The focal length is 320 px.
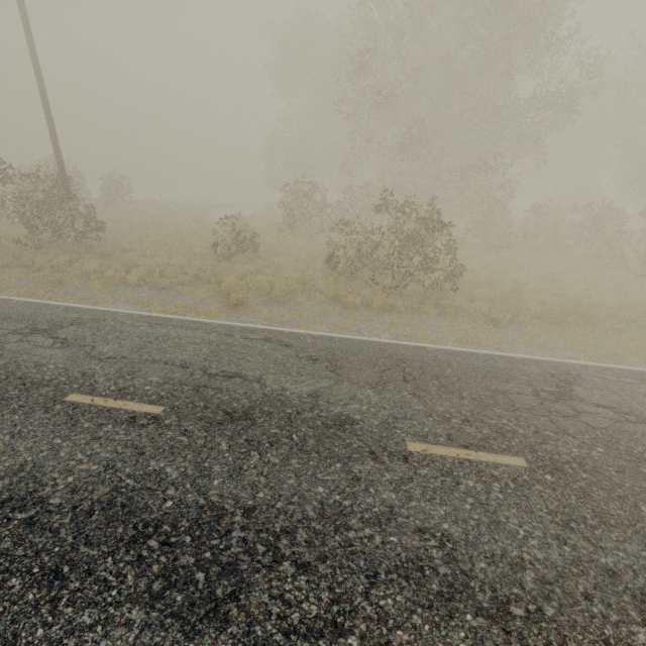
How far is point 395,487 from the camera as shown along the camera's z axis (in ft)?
14.4

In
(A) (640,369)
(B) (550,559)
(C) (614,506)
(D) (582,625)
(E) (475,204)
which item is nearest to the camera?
(D) (582,625)

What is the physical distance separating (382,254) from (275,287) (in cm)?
415

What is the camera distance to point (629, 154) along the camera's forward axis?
68.9 ft

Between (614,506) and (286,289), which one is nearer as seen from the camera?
(614,506)

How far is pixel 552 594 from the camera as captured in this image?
339 centimetres

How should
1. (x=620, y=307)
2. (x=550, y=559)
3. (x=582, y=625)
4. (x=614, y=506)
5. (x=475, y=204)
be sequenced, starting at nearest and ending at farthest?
1. (x=582, y=625)
2. (x=550, y=559)
3. (x=614, y=506)
4. (x=620, y=307)
5. (x=475, y=204)

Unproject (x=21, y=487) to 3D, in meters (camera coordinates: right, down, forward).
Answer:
(-3.85, 2.10, 4.13)

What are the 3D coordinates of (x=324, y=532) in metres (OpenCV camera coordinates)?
(0.02, 2.48, 3.82)

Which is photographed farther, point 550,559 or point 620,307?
point 620,307

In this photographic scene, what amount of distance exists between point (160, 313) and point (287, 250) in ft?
25.8

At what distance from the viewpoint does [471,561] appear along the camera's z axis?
3.62 meters

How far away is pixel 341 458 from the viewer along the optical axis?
15.7 ft

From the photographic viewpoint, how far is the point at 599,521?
4117 mm

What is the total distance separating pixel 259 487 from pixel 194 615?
141 cm

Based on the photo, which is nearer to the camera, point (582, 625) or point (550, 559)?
point (582, 625)

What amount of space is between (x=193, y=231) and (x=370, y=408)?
17.4 m

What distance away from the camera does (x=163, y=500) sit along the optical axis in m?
4.07

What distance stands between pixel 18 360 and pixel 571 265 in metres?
21.3

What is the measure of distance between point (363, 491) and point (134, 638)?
2722 mm

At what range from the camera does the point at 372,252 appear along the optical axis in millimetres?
13656

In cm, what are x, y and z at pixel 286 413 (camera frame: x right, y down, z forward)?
(-63, 156, 557)

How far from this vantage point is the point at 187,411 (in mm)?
5477
